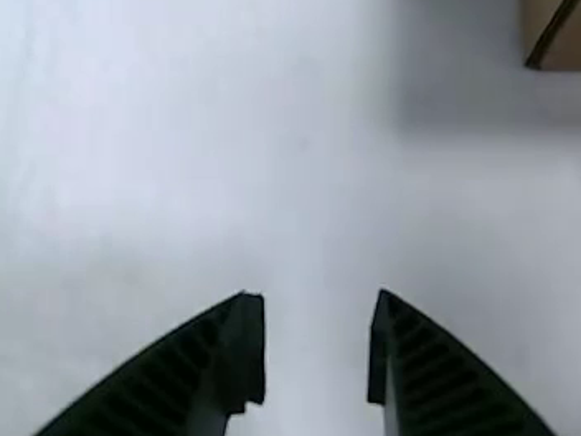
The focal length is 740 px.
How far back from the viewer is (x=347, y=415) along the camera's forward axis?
16.2cm

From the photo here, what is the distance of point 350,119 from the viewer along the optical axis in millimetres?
181

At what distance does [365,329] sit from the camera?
0.167 m

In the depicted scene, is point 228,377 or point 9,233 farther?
point 9,233

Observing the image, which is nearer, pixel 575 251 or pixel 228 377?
pixel 228 377

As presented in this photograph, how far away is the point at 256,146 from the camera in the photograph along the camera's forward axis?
0.180 metres

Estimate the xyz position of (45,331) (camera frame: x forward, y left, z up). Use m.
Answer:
(0.170, 0.055, -0.026)

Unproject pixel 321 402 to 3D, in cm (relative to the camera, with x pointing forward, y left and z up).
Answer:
(16.3, -0.7, -4.0)

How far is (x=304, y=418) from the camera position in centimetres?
16.2

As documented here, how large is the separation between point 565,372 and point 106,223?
10.9 cm

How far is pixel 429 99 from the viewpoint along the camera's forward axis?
0.182m

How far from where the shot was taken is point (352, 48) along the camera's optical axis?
0.186 m

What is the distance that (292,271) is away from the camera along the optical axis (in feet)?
0.561

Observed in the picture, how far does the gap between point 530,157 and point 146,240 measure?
9.3 centimetres

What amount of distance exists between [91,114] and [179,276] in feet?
0.154

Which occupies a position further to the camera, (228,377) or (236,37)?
(236,37)

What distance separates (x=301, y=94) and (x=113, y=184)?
0.166ft

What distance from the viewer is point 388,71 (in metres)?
0.184

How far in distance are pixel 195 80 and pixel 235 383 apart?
90mm

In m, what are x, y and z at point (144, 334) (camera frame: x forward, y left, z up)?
(0.169, 0.033, -0.026)

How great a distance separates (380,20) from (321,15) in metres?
0.015
